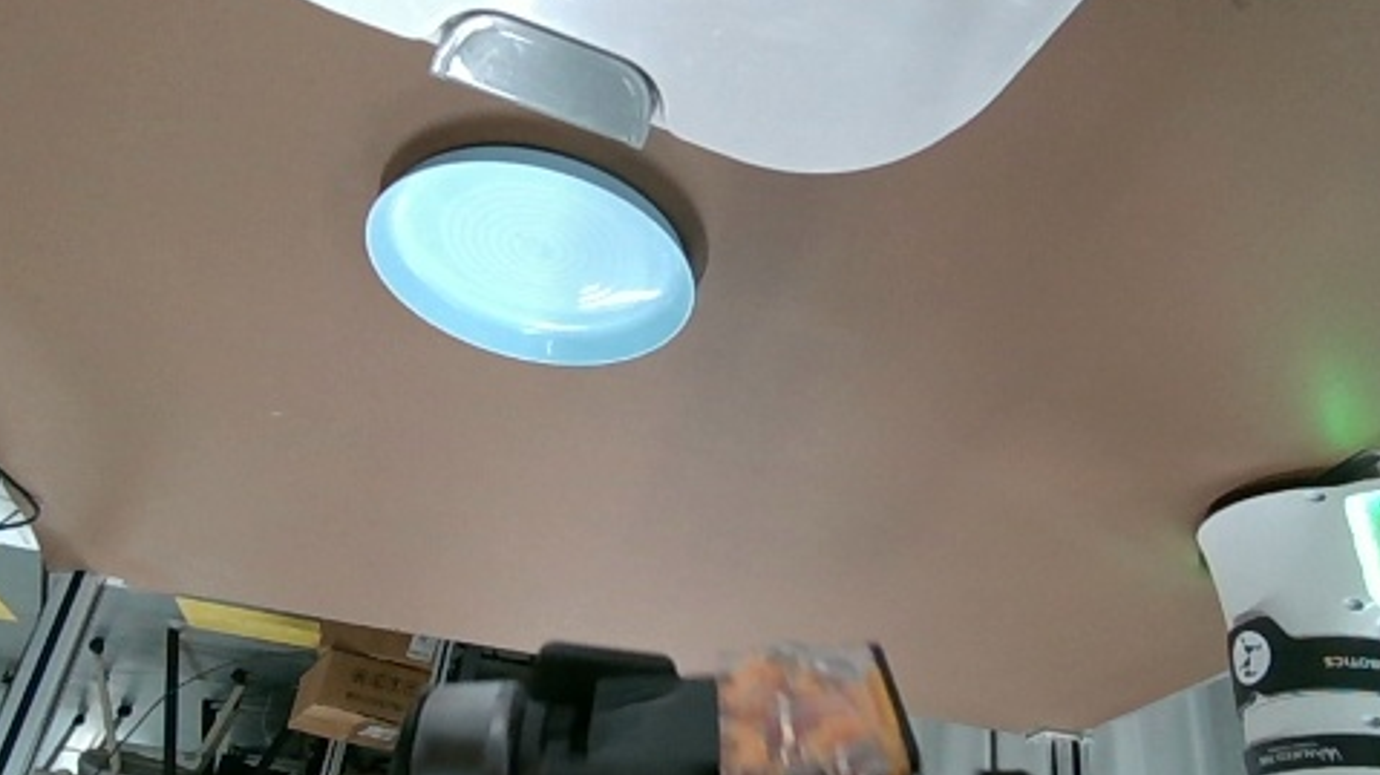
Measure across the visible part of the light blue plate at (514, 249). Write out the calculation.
Physical size ≈ 18.3 cm
Edge pixels: (376, 203), (690, 307)
Size in pixels = √((690 - 376)² + (307 - 203)²) = 331 px
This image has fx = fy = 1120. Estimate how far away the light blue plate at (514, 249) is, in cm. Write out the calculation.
Distance from the camera = focal length · physical size / size in pixels = 1120 · 18.3 / 331 = 61.9 cm
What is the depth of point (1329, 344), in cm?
65.6
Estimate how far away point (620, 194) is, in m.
0.58
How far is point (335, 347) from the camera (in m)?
0.76
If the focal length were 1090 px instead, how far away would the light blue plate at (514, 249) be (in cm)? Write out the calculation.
Distance from the camera = focal length · physical size / size in pixels = 1090 · 18.3 / 331 = 60.3 cm
